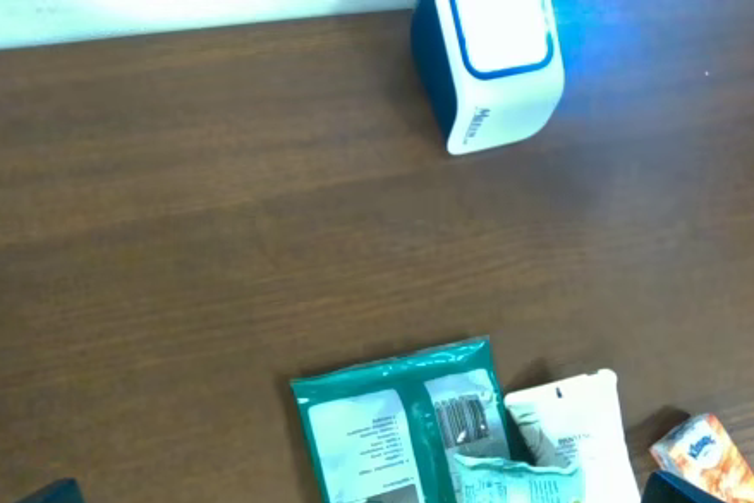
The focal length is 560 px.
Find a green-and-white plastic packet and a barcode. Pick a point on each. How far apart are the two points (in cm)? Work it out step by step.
Green-and-white plastic packet: pixel (565, 412), depth ~ 37.5 cm
Barcode: pixel (462, 421), depth ~ 37.4 cm
Difference across the image ~ 7.0 cm
Depth difference = 37.5 - 37.4 = 0.1 cm
Total distance = sqrt(difference across the image**2 + depth difference**2) = sqrt(7.0**2 + 0.1**2) = 7.0 cm
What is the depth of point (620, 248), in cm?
45.2
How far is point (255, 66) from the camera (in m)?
0.432
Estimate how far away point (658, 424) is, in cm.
41.7
